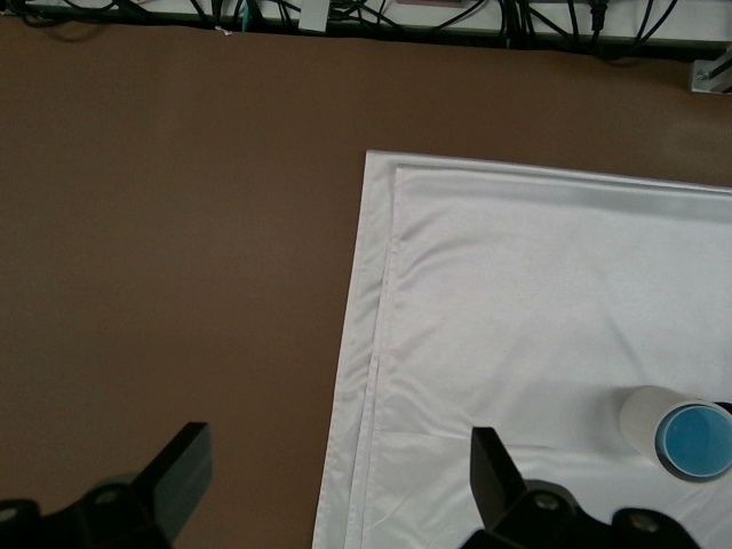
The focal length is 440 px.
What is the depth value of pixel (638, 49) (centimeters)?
roughly 57.5 centimeters

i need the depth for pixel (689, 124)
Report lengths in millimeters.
roughly 564 millimeters

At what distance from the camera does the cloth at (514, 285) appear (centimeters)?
roughly 58.0 centimeters

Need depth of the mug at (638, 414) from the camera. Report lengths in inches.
roughly 20.7 inches

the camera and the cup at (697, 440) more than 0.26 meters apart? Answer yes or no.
yes

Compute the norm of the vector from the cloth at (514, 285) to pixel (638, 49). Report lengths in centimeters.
roughly 34.9 centimeters

